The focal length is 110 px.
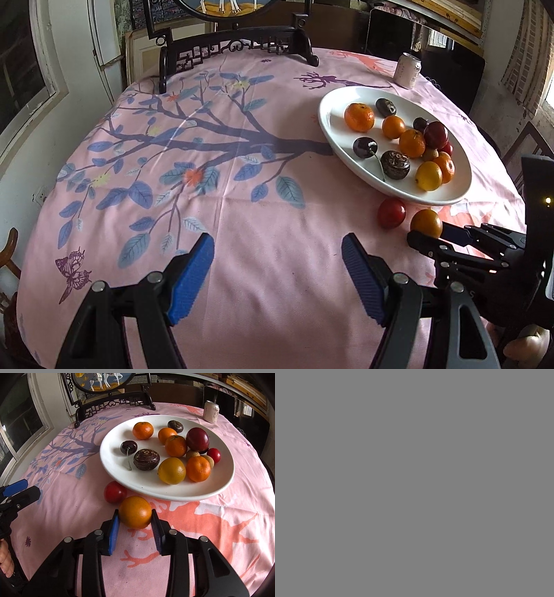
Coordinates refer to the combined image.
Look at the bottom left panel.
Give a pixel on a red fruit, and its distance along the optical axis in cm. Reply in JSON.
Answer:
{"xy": [114, 494], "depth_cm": 12.9}

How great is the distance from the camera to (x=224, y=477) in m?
0.117

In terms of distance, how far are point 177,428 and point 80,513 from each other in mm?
265

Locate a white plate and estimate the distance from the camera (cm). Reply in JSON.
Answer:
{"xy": [221, 483], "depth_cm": 11.0}

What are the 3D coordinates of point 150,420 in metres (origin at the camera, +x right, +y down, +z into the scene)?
(0.038, -0.173, 0.242)

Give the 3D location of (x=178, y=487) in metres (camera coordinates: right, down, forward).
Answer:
(0.059, 0.003, 0.139)

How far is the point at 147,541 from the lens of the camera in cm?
11.2

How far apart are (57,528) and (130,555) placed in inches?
5.02

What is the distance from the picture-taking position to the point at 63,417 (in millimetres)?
919

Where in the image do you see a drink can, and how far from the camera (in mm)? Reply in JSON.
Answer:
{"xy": [212, 412], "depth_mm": 250}

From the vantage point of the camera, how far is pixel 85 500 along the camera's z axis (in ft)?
0.508

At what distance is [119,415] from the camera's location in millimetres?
356

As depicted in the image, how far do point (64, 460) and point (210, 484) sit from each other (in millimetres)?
325

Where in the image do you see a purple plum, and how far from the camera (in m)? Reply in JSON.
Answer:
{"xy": [197, 439], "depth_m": 0.129}

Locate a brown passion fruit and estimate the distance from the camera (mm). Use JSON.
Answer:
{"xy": [146, 459], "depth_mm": 149}

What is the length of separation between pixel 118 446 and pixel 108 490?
113mm

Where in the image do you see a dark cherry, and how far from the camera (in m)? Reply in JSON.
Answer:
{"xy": [129, 446], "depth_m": 0.176}

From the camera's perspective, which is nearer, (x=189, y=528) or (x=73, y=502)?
(x=189, y=528)

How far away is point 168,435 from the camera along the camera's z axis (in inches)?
6.98

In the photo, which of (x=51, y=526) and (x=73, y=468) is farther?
(x=73, y=468)

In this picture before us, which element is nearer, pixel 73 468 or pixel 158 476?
pixel 158 476

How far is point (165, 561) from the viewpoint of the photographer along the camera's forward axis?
9.5 centimetres

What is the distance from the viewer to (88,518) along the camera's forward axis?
0.137 m
